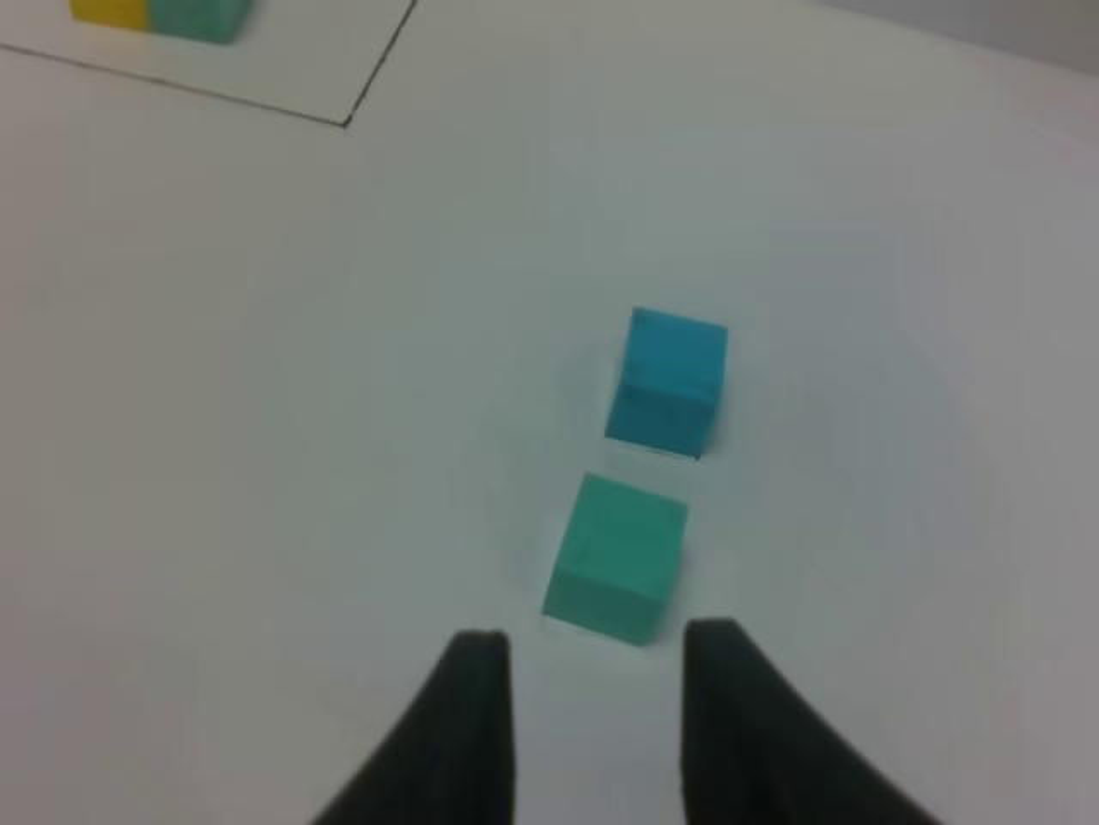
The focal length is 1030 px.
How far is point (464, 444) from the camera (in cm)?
42.2
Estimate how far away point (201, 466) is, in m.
0.399
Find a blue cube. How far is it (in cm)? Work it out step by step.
Pixel: (673, 370)
Edge pixels: (655, 447), (685, 318)
Size in the image = √((685 - 655)² + (447 - 318)²) = 132 px
True size ≈ 5.4 cm
Distance from the camera = focal length · true size / size in the image = 1030 · 5.4 / 132 = 42.1 cm
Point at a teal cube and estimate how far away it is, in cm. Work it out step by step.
Pixel: (615, 568)
Edge pixels: (596, 632), (641, 491)
Size in the image = √((641 - 596)² + (632 - 491)²) = 148 px
True size ≈ 5.3 cm
Distance from the camera = focal length · true size / size in the image = 1030 · 5.3 / 148 = 36.9 cm
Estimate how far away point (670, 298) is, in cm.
49.0
